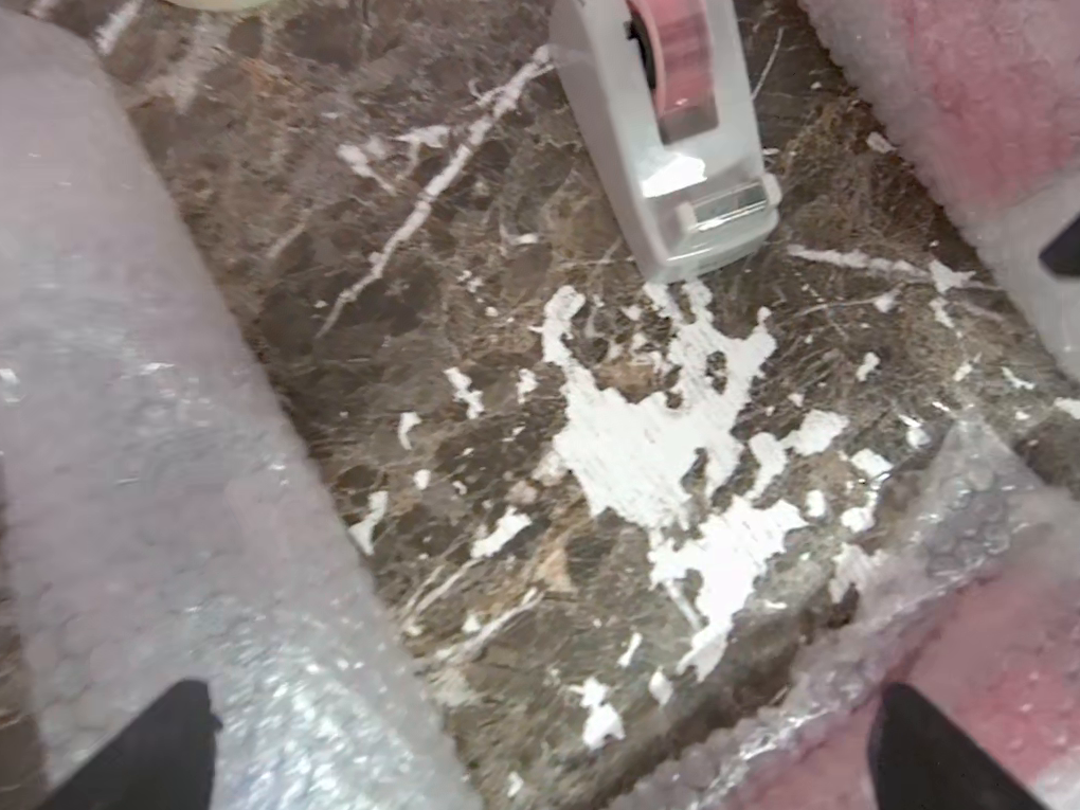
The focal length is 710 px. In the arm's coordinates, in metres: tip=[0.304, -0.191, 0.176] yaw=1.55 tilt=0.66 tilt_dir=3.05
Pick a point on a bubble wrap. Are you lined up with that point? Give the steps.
Bubble wrap: at (177, 549)
Where the gripper would land if lowered vertically: (517, 557)
Error right in the picture: about -0.098 m
Error up in the picture: about 0.010 m
Picture right, in the arm's axes = (cos(yaw), sin(yaw)) = (cos(1.55), sin(1.55)) = (0.021, 1.000)
Picture up, in the arm's axes = (-sin(yaw), cos(yaw)) = (-1.000, 0.021)
Move = error right * picture right + error up * picture up = -0.098 * (0.021, 1.000) + 0.010 * (-1.000, 0.021) = (-0.012, -0.098) m
Target = tip + move = (0.304, -0.191) + (-0.012, -0.098) = (0.292, -0.289) m
Length of the move = sqrt((-0.012)^2 + (-0.098)^2) = 0.099 m
Lined up (within 0.02 m)? 0.099 >= 0.02, so no
